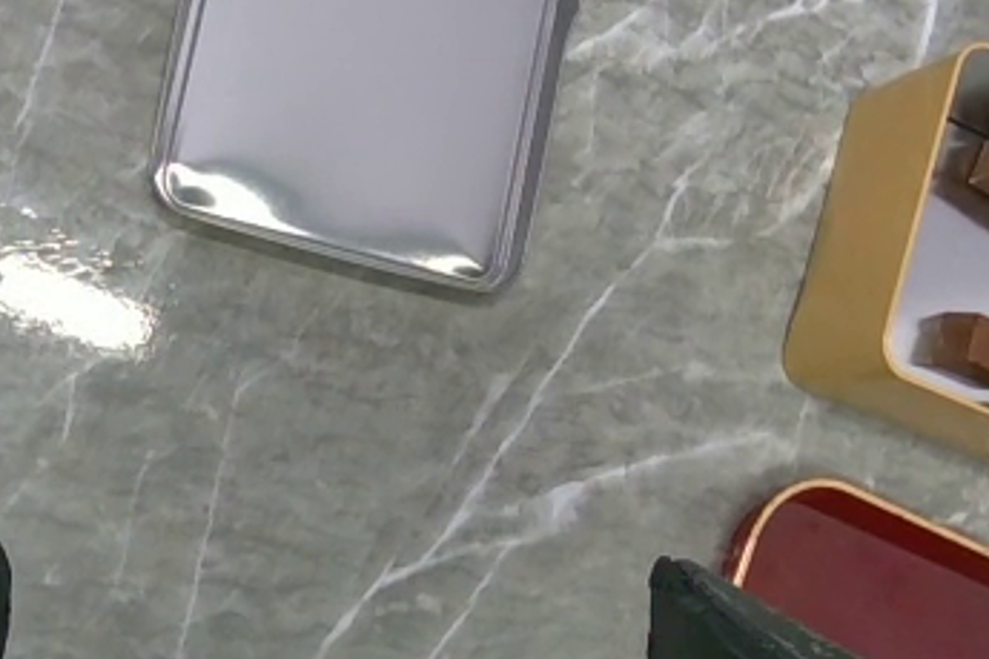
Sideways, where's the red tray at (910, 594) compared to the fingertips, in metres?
0.200 metres to the right

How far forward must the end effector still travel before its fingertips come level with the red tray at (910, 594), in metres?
0.136 metres

